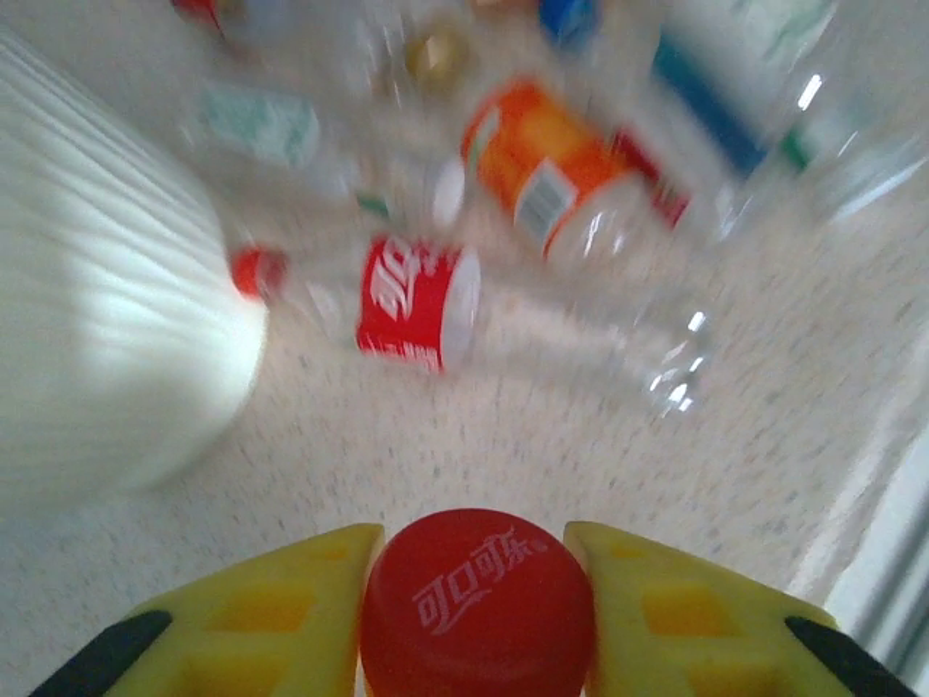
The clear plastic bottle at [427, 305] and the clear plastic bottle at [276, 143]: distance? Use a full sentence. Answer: distance from the clear plastic bottle at [427, 305] to the clear plastic bottle at [276, 143] is roughly 0.123 meters
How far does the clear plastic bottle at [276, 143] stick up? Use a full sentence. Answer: The clear plastic bottle at [276, 143] rises 0.058 meters from the floor.
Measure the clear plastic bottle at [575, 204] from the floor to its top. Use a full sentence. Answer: As it sits, the clear plastic bottle at [575, 204] is 0.061 meters tall.
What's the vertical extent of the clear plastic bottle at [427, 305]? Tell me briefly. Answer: The clear plastic bottle at [427, 305] stands 0.059 meters high.
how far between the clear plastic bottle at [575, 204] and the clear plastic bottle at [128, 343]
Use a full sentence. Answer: The Euclidean distance from the clear plastic bottle at [575, 204] to the clear plastic bottle at [128, 343] measures 0.198 meters.
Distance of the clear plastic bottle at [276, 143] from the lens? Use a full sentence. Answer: The camera's distance to the clear plastic bottle at [276, 143] comes out to 0.292 meters.
